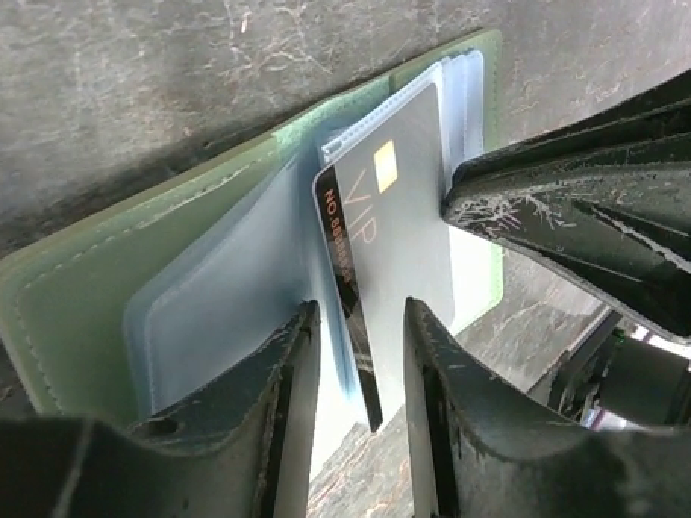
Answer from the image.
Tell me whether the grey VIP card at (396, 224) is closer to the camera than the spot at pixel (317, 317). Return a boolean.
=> false
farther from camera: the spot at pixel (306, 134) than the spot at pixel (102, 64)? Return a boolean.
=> true
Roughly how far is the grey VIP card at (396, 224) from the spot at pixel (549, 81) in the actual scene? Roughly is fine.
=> roughly 5 in
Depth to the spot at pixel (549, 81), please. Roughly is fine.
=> roughly 9 in
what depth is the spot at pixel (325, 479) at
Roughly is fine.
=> roughly 8 in
